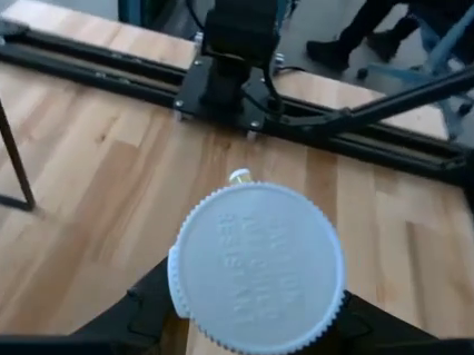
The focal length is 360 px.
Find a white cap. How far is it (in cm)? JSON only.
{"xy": [256, 259], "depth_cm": 5.9}
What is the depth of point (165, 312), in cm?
6.7
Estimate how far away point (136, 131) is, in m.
0.481
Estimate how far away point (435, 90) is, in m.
0.404
